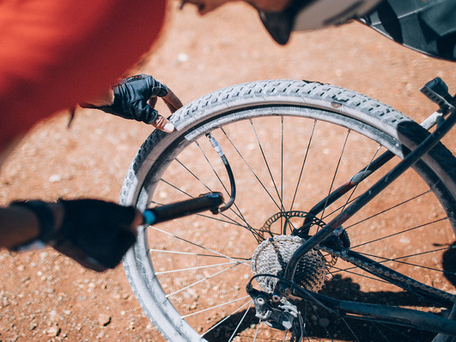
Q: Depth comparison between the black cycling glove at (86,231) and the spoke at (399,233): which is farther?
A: the spoke
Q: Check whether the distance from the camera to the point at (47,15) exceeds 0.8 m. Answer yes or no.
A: no
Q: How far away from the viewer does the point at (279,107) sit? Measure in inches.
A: ~33.6 in
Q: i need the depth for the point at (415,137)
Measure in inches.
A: ~29.9 in
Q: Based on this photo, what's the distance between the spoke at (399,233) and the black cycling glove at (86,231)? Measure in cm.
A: ~72.8 cm
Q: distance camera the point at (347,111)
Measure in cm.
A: ~79.3 cm
